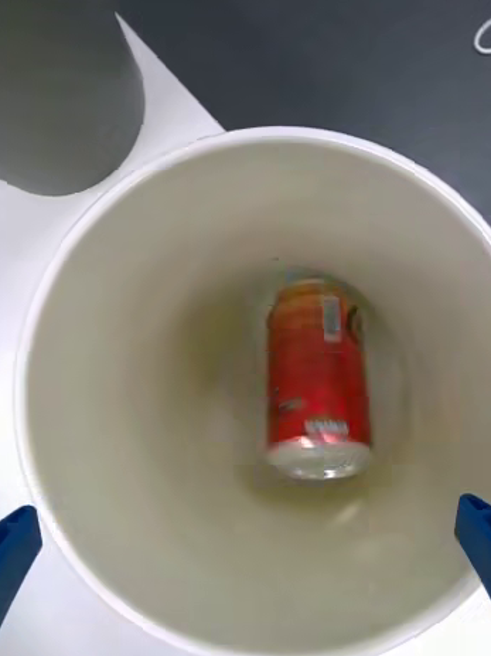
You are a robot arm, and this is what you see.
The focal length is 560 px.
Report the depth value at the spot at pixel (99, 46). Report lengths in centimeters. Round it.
39 centimeters
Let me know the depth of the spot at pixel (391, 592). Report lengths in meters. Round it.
0.22 meters
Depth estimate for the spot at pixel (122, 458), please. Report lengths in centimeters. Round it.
29 centimeters
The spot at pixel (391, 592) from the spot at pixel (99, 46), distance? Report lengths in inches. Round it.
15 inches
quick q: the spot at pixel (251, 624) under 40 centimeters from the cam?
yes
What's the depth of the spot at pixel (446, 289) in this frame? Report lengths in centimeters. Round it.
26 centimeters
